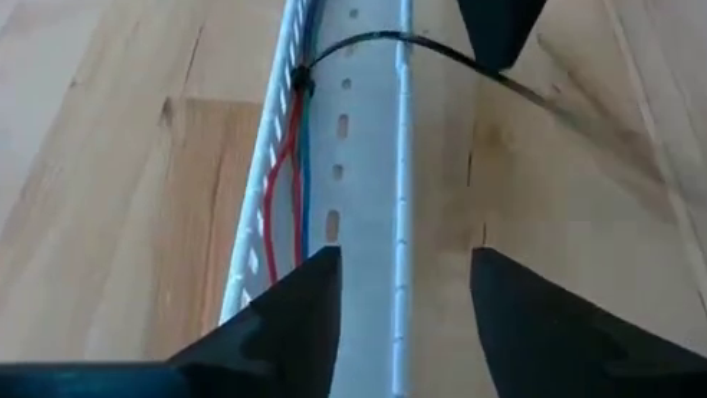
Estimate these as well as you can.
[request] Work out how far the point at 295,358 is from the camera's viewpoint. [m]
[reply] 0.064
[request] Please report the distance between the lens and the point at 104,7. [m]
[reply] 0.243
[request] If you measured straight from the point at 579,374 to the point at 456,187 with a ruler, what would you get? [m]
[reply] 0.141
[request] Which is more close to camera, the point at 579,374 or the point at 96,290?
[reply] point at 579,374
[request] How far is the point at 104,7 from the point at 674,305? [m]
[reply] 0.300
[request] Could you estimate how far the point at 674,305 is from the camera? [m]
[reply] 0.178
